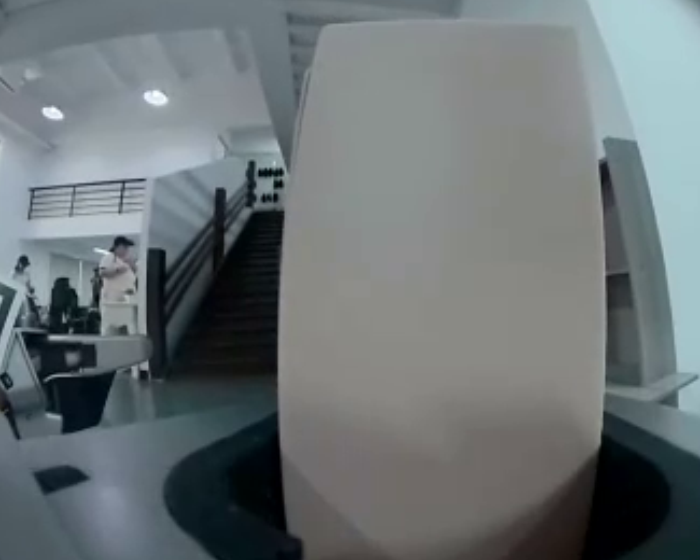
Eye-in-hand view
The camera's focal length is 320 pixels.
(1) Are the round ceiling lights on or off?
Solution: They are on.
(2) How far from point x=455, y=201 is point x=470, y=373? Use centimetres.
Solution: 4.0
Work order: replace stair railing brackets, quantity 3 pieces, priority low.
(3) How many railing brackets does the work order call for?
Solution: 3 pieces
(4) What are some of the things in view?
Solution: A large beige block-like object, stairs, railings, ceiling lights and people.
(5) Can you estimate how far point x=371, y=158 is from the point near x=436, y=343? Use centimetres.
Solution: 4.8
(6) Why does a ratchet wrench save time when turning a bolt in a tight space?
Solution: It turns the bolt one way and swings back freely, so you don't have to lift it off and refit it.
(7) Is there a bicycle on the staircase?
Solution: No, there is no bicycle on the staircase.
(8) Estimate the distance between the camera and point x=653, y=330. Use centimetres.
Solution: 54.1
